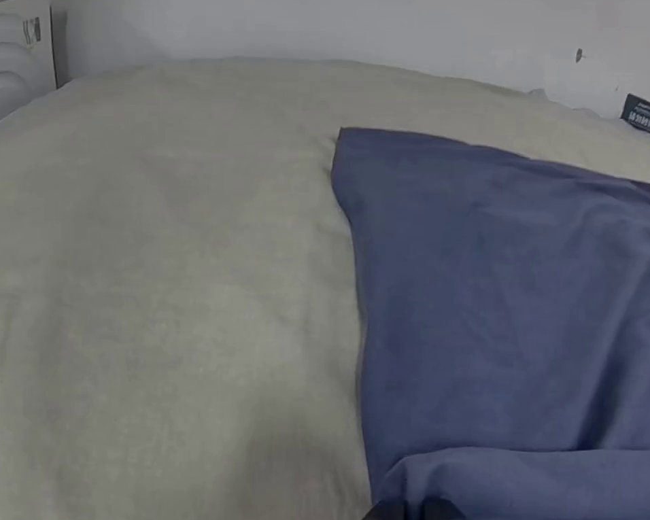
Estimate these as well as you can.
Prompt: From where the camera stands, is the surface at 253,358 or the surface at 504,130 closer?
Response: the surface at 253,358

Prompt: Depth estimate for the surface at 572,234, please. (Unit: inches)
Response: about 9.9 in

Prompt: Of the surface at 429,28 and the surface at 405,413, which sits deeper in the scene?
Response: the surface at 429,28

